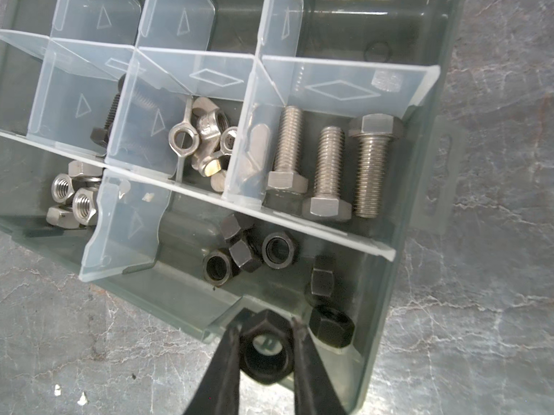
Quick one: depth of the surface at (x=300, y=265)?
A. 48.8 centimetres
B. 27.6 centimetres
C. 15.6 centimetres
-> C.
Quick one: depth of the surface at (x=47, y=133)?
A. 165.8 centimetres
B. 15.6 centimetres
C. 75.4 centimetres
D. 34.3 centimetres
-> B.
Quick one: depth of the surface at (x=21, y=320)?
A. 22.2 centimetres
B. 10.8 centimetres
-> A.
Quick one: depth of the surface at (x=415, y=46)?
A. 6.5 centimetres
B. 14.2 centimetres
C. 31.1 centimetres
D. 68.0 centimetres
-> B.
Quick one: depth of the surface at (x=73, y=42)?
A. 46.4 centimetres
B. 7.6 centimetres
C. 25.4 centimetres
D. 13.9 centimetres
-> D.
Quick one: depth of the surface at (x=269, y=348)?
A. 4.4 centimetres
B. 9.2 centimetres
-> B.
